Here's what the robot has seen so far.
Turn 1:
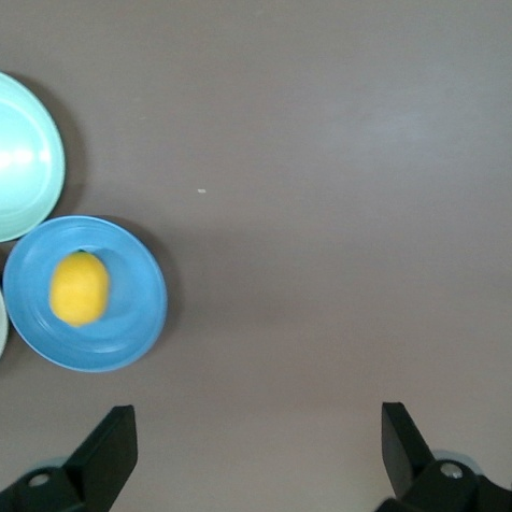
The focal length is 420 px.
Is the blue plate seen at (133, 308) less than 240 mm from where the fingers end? No.
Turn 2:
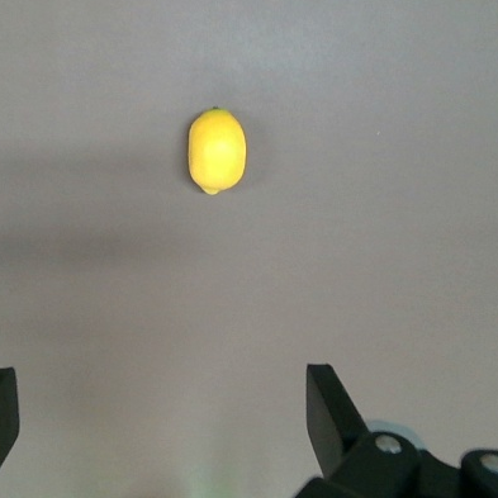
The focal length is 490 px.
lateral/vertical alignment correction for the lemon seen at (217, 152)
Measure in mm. right: 37 and up: 64
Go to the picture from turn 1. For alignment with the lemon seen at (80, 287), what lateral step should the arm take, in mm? left: 218
